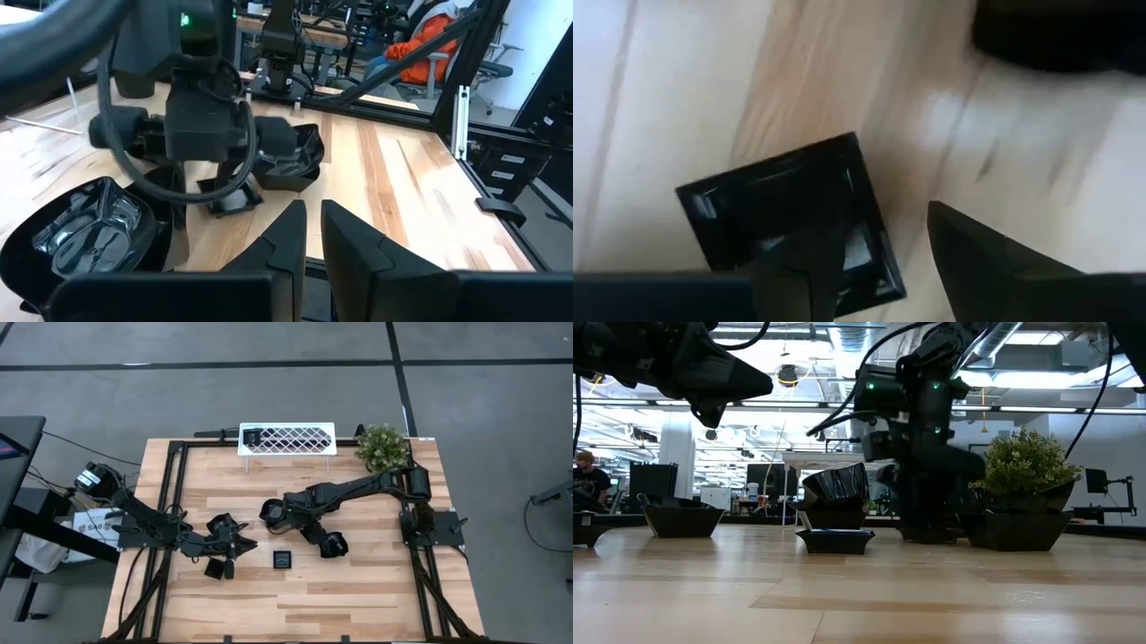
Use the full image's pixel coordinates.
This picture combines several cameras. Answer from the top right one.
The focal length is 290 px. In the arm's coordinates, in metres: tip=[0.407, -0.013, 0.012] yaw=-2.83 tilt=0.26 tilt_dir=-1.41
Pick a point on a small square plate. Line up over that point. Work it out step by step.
Small square plate: pixel (779, 210)
Spot straight below the gripper: (887, 208)
Offset right in the image ≈ -0.041 m
Offset up in the image ≈ 0.000 m
Image right, in the arm's axes = (cos(yaw), sin(yaw)) = (cos(-2.83), sin(-2.83)) = (-0.952, -0.307)
Image up, in the arm's axes = (-sin(yaw), cos(yaw)) = (0.307, -0.952)
Move = offset right × image right + offset up × image up = -0.041 × (-0.952, -0.307) + 0.000 × (0.307, -0.952) = (0.039, 0.013) m
Target = tip + move = (0.407, -0.013) + (0.039, 0.013) = (0.446, 0.000) m
Length of the move = √(0.039² + 0.013²) = 0.041 m
Lined up before moving (within 0.02 m)? 0.041 ≥ 0.02, so no
